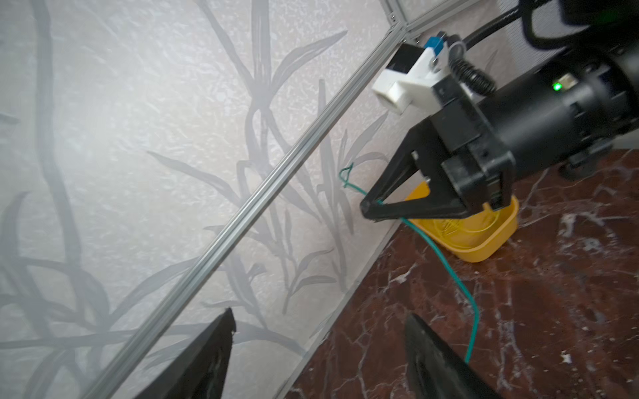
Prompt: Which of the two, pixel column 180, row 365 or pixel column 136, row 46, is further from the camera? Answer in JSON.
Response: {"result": "pixel column 136, row 46"}

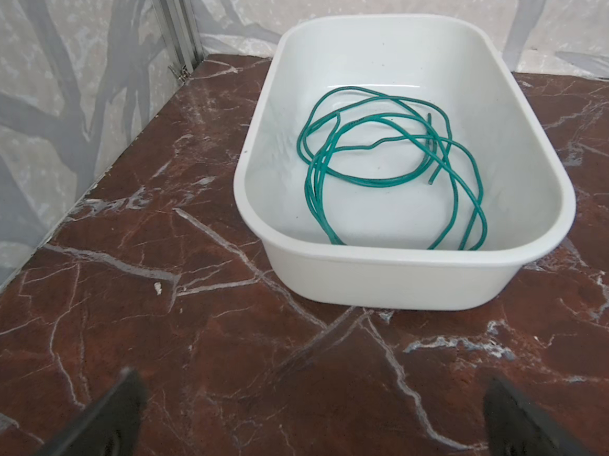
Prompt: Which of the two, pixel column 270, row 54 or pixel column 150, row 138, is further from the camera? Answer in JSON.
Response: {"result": "pixel column 270, row 54"}

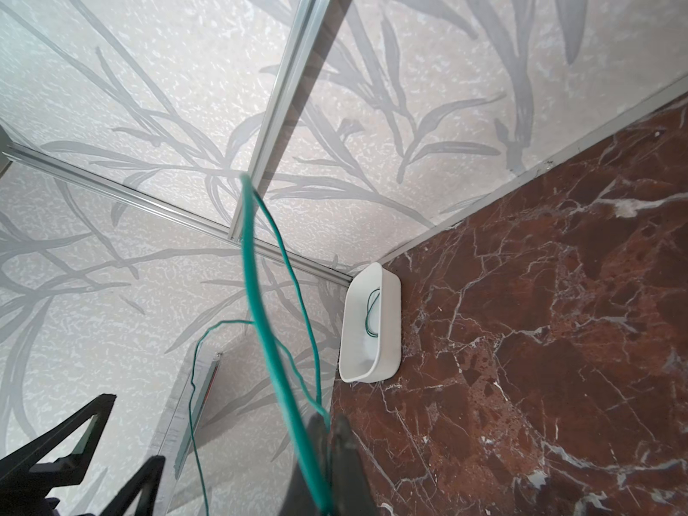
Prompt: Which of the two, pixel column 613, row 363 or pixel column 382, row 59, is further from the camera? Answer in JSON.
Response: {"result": "pixel column 382, row 59"}

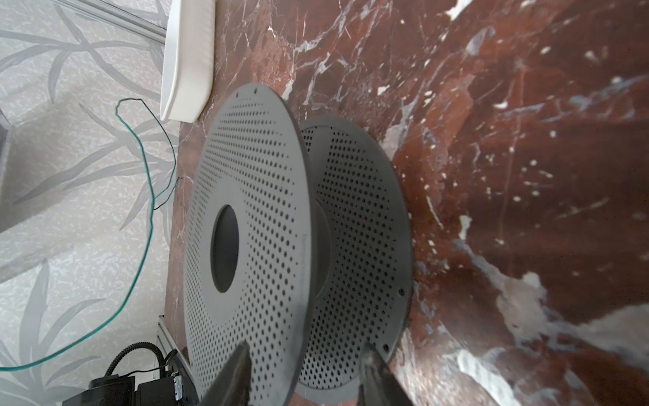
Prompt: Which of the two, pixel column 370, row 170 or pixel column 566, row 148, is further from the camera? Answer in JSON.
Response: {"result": "pixel column 370, row 170"}

